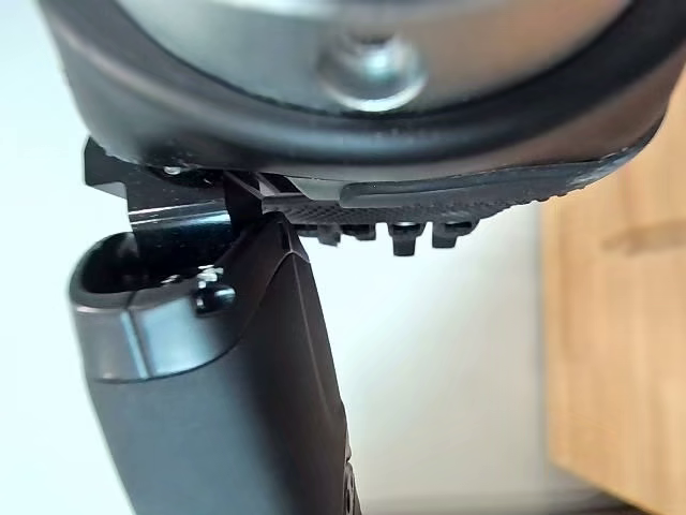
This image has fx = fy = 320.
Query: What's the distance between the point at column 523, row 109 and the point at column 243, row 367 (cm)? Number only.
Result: 6
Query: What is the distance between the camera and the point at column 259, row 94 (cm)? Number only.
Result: 4
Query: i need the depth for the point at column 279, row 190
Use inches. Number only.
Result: 3
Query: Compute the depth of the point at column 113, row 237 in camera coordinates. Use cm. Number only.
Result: 6
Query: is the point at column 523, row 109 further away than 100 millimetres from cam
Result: no
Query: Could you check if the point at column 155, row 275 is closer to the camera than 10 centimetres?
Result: yes
